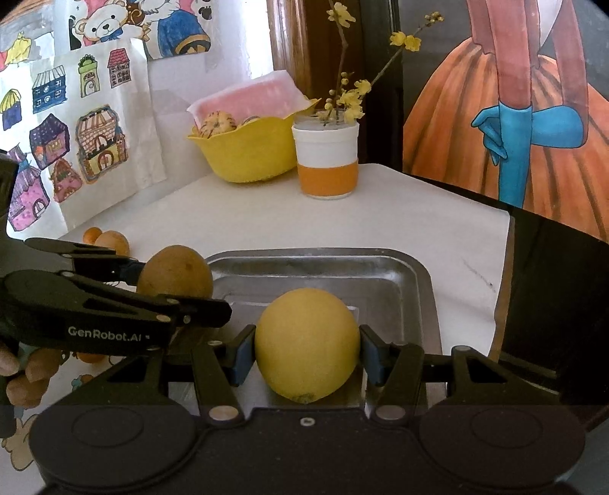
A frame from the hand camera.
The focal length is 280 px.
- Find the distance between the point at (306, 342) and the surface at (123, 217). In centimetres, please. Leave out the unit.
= 41.4
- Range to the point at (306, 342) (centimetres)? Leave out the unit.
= 11.4
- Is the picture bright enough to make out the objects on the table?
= Yes, the scene is well lit and the objects on the table are easy to see.
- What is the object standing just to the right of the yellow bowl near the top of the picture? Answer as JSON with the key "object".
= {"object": "white and orange pot holding yellow flowers"}
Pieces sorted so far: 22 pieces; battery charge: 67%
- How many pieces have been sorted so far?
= So far, 22 pieces have been sorted.
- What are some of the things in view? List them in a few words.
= Fruit, metal tray, yellow bowl, flowers, drawings, painting, black grippers
